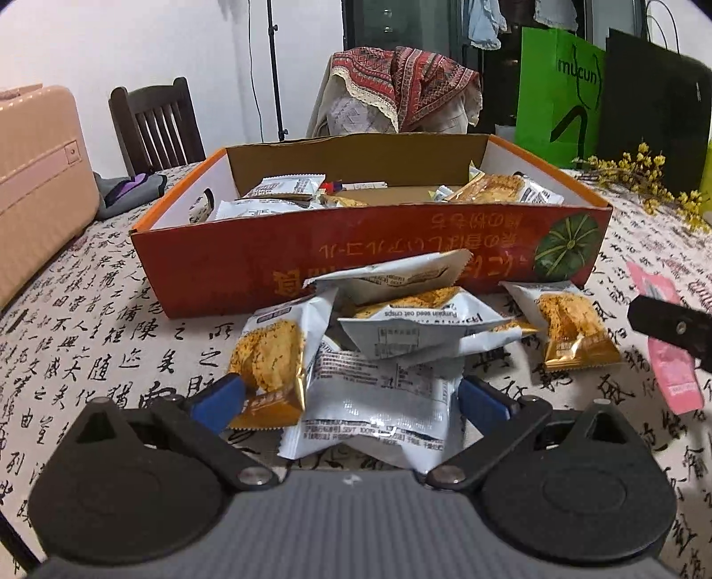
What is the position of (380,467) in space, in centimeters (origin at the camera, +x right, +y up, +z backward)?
(1.2, -7.4, -13.1)

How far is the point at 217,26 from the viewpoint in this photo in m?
1.100

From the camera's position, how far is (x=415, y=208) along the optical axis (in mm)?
172

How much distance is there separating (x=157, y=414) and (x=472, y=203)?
0.175m

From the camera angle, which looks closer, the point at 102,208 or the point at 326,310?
the point at 326,310

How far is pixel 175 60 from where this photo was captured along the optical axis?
822 millimetres

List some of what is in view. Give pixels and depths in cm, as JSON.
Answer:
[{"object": "red pumpkin box", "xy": [312, 254], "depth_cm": 18.6}, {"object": "calligraphy tablecloth", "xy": [89, 339], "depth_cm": 19.6}]

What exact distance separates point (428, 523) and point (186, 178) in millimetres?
291

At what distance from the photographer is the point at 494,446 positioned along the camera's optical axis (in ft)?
0.225

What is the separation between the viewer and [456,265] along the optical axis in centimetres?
16.4

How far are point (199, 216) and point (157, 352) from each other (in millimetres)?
141

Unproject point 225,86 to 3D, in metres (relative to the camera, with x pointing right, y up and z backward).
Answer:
(-0.638, 1.048, -1.328)

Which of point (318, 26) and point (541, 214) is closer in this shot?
point (541, 214)

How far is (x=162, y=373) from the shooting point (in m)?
0.173

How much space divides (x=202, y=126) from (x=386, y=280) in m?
1.351

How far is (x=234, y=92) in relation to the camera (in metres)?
1.444

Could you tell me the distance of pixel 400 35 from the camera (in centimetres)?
148.4

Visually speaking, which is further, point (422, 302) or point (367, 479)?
point (422, 302)
